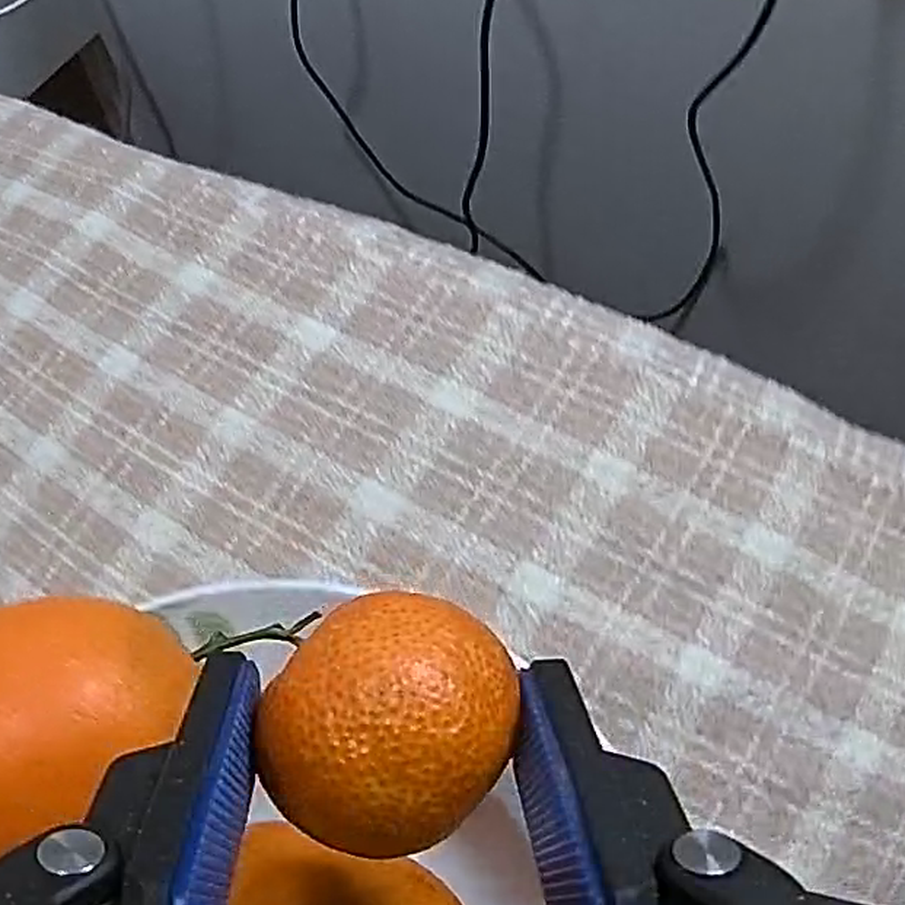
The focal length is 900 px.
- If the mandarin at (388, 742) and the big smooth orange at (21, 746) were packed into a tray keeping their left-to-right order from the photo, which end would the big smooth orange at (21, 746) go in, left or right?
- left
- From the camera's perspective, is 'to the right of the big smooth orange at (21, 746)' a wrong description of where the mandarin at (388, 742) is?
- no
